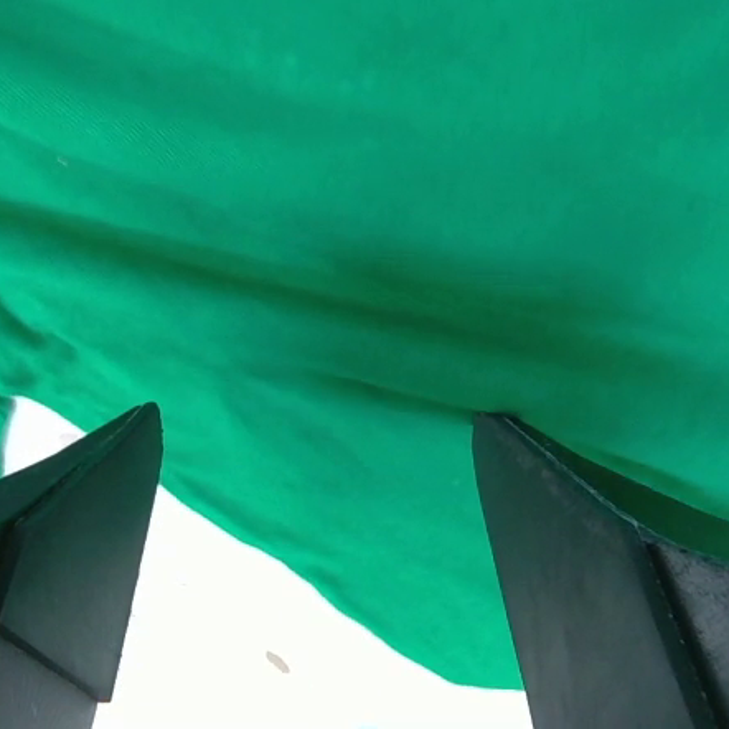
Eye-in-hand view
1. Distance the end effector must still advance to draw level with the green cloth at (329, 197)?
~3.2 cm
